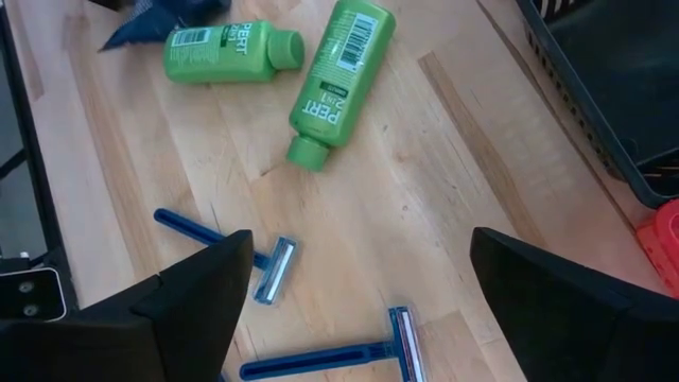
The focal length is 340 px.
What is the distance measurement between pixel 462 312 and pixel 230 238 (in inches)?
5.43

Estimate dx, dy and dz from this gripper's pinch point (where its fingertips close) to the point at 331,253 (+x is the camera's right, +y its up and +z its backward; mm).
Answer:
(-14, -20, -101)

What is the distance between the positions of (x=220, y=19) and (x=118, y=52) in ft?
0.349

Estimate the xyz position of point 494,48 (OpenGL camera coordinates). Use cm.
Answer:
(8.6, 7.7, -18.8)

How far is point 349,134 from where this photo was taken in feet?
0.669

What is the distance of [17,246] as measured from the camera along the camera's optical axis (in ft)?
1.025

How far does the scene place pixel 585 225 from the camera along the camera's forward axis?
0.548 ft

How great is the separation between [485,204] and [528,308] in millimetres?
107

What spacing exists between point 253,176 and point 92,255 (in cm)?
16.3

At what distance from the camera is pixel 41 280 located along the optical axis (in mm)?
263

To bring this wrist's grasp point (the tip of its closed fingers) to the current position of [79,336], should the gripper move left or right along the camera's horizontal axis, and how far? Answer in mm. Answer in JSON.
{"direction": "left", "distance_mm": 43}

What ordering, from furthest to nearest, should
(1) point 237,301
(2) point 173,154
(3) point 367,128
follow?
(2) point 173,154
(3) point 367,128
(1) point 237,301

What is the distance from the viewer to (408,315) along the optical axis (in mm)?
183

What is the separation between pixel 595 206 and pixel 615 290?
0.400ft

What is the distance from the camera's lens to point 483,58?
19.0 centimetres

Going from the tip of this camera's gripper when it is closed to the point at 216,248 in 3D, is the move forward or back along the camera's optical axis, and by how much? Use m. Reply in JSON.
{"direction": "back", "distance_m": 0.020}

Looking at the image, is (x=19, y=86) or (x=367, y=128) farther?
(x=19, y=86)

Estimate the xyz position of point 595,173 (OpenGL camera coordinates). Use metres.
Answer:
(0.126, 0.008, -0.167)

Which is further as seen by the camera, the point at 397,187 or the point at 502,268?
the point at 397,187

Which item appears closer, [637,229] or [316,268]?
[637,229]

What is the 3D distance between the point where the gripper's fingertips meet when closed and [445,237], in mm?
93

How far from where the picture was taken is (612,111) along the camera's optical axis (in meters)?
0.165

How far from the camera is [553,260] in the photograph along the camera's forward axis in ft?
0.268

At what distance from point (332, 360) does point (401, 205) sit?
97 millimetres

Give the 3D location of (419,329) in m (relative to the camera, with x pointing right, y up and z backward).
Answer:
(0.045, -0.077, -0.189)

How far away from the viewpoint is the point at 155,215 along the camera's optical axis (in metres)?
0.247

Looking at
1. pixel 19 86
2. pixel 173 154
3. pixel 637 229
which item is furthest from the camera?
pixel 19 86
